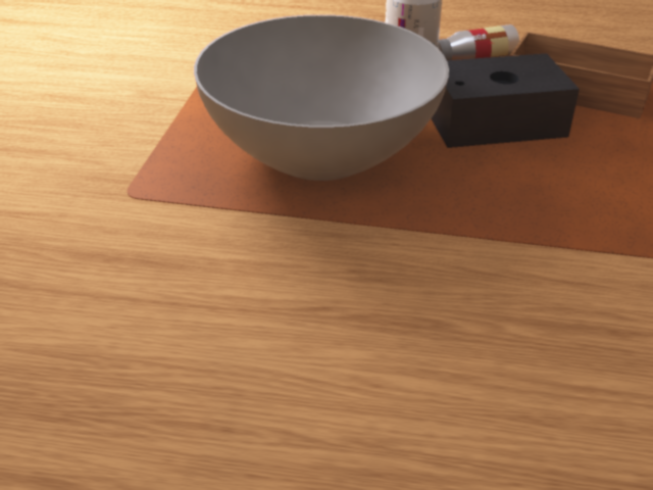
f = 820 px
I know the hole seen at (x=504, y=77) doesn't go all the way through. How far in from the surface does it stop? roughly 1.1 cm
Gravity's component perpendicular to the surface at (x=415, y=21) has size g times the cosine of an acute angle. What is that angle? roughly 90 degrees
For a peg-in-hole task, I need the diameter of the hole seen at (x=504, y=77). roughly 3.0 cm
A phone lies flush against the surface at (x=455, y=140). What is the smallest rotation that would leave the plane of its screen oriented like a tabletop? roughly 90 degrees
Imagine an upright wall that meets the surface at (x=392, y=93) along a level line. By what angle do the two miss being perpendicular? roughly 50 degrees
